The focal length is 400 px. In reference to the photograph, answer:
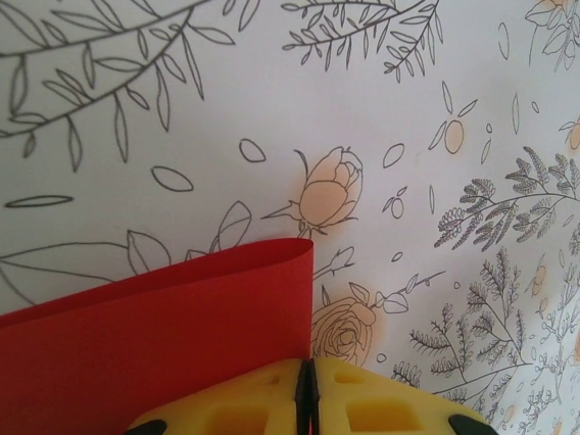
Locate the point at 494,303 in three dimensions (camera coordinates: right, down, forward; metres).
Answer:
(0.078, 0.033, 0.148)

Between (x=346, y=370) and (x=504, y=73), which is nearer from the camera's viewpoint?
(x=346, y=370)

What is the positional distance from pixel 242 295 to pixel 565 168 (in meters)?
0.154

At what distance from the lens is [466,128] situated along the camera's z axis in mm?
113

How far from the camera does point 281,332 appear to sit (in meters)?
0.083

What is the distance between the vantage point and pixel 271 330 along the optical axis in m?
0.081

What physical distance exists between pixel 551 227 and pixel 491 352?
6.0 centimetres

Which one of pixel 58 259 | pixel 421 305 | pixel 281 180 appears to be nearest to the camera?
pixel 58 259

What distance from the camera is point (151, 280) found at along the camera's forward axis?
67 mm

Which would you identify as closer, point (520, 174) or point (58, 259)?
point (58, 259)

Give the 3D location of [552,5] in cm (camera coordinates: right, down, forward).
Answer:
(8.5, -6.9, 12.8)

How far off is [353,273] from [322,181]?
0.026m

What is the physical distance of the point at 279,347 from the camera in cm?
8.4

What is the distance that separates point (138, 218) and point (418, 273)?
3.15 inches

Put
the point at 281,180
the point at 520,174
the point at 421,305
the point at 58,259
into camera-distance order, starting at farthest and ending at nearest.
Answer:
the point at 520,174 → the point at 421,305 → the point at 281,180 → the point at 58,259

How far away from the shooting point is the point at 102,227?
0.061 m

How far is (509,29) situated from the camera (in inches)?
4.54

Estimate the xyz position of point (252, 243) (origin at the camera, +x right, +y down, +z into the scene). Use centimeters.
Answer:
(-0.7, 0.5, 7.8)

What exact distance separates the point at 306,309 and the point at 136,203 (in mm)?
43

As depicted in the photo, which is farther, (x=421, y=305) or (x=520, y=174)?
(x=520, y=174)

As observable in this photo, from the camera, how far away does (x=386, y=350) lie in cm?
11.2

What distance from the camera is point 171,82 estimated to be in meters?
0.063
